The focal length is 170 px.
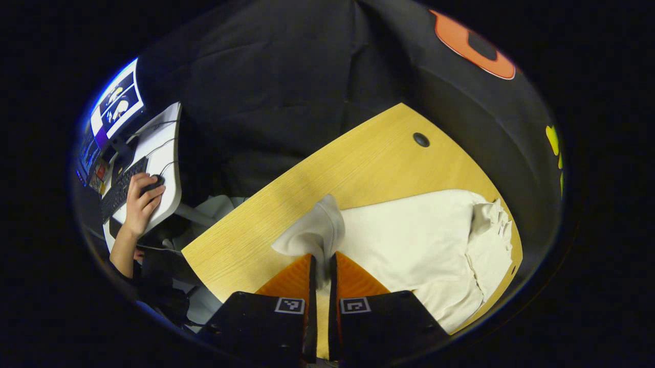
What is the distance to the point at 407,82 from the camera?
0.392m

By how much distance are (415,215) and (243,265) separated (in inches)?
11.76

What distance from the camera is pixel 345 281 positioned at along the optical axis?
9.3 centimetres

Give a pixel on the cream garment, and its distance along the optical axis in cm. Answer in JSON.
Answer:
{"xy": [409, 240], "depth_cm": 23.9}

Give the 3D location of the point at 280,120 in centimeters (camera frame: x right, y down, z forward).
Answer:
(-20.6, -33.5, 65.7)

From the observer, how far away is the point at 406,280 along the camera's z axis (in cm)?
20.7

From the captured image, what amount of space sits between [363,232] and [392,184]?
121mm

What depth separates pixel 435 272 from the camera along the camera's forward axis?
0.686ft

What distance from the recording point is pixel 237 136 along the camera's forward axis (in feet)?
2.172

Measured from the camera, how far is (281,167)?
0.915 meters

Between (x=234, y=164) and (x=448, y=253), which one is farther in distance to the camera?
(x=234, y=164)

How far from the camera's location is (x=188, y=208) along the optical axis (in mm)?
626

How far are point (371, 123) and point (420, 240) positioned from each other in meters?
0.324

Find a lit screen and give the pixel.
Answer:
(116, 102)

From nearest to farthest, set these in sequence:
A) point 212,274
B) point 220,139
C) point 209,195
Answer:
point 212,274
point 220,139
point 209,195

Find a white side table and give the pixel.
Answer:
(166, 153)

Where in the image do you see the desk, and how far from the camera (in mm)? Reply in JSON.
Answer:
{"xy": [358, 163], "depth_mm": 306}

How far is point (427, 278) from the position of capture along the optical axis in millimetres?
205

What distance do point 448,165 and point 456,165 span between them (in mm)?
40

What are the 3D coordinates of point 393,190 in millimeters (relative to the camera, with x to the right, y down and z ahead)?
(125, 8, 287)

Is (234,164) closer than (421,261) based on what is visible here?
No
